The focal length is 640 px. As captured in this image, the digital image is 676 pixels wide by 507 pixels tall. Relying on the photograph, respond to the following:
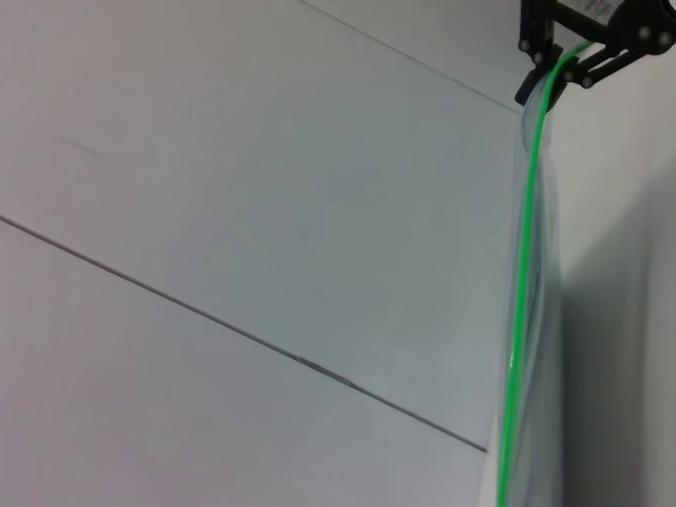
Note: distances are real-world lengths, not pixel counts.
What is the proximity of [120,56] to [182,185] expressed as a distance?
14.4 centimetres

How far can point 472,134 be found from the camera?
695mm

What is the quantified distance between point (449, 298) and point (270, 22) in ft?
1.131

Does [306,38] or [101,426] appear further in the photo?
[306,38]

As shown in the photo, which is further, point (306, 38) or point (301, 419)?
point (306, 38)

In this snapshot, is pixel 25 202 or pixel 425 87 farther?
pixel 425 87

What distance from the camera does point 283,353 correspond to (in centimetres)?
50.6

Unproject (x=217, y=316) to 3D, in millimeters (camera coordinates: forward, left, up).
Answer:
(502, 89, -47)

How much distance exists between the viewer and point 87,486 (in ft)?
1.364

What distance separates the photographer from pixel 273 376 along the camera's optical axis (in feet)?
1.613

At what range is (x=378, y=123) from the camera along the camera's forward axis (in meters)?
0.659

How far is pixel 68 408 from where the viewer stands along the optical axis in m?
0.436

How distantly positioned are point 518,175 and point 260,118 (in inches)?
10.77

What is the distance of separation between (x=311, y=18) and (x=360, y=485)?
0.485 meters

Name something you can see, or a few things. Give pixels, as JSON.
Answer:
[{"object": "zipper", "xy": [523, 264]}]

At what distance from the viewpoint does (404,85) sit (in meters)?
0.698

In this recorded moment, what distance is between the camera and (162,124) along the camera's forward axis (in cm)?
57.5

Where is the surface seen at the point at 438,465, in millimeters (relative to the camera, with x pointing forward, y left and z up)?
(499, -83, -162)
